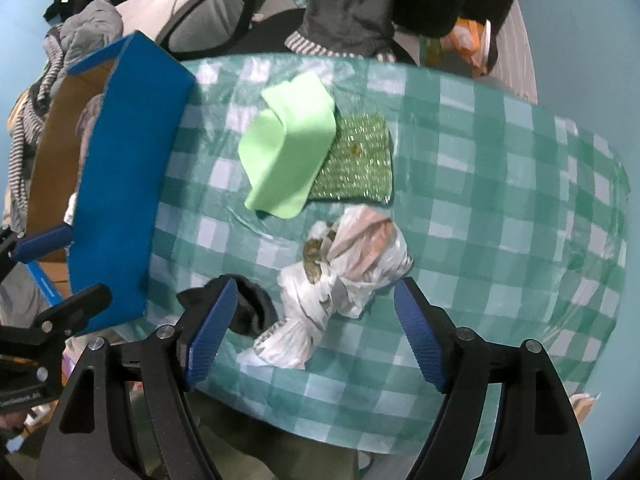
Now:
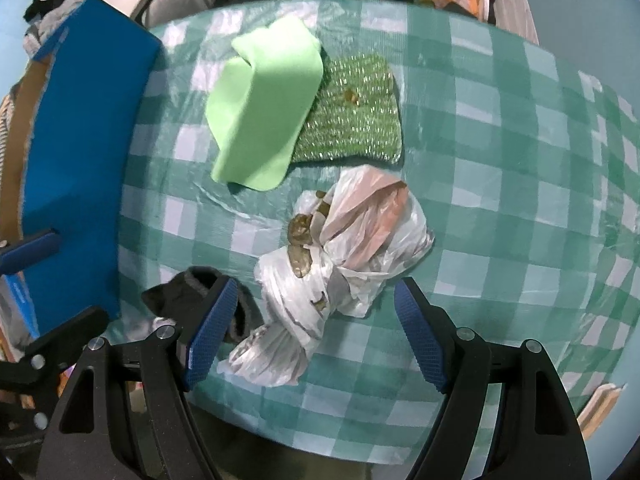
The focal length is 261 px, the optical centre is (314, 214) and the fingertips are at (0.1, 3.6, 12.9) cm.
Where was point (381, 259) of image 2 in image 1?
[371, 274]
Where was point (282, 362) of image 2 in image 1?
[295, 347]
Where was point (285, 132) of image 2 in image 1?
[304, 176]
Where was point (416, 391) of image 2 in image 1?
[399, 384]
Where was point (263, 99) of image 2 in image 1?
[290, 151]
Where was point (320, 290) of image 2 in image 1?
[326, 293]
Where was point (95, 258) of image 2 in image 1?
[131, 262]
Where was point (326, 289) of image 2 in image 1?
[331, 293]
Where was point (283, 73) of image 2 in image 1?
[307, 133]
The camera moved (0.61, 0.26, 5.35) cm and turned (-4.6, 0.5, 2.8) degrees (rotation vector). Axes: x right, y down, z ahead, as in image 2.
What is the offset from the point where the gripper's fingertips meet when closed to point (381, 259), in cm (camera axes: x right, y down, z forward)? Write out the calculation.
Same point in image 1: (371, 274)
Lens distortion: small
Corrected for the turn = (371, 274) rotated by (4.6, -0.5, -2.8) degrees = (370, 249)
Shift in x = 370 − 381 = -11 px
Pixels from centre = 370 − 314 = 56 px
Depth = (focal length × move right − pixels from centre × move ahead) ÷ shift = (261 × 0.61 − 56 × 5.35) ÷ (-11) = (159.21 − 299.6) ÷ (-11) = -140.39 ÷ (-11) = 12.8 cm
Right of the camera = (x − centre x) × depth ÷ focal length = (381 − 314) × 12.8 ÷ 261 = 3.3 cm
Down from the camera = (y − centre y) × depth ÷ focal length = (259 − 214) × 12.8 ÷ 261 = 2.2 cm
From the fingertips = (right, down, depth) − fingertips = (3.3, 2.2, 12.8) − (0.1, 3.6, 12.9) = (3.2, -1.4, -0.1) cm
Is that point where the fingertips would close? maybe
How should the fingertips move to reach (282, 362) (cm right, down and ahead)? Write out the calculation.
Same point in image 1: (295, 347)
Lens distortion: large, but it has little effect on this depth
Corrected for the turn = (295, 347) rotated by (4.6, -0.5, -2.8) degrees = (299, 322)
Shift in y = 322 − 362 = -40 px
Pixels from centre = 322 − 214 = 108 px
Depth = (focal length × move down − pixels from centre × move ahead) ÷ shift = (261 × 0.26 − 108 × 5.35) ÷ (-40) = (67.86 − 577.8) ÷ (-40) = -509.94 ÷ (-40) = 12.7 cm
Right of the camera ≈ -1.8 cm
Down from the camera ≈ 8.2 cm
From the fingertips = (right, down, depth) − fingertips = (-1.8, 8.2, 12.7) − (0.1, 3.6, 12.9) = (-1.9, 4.6, -0.2) cm
Is that point where the fingertips would close? no
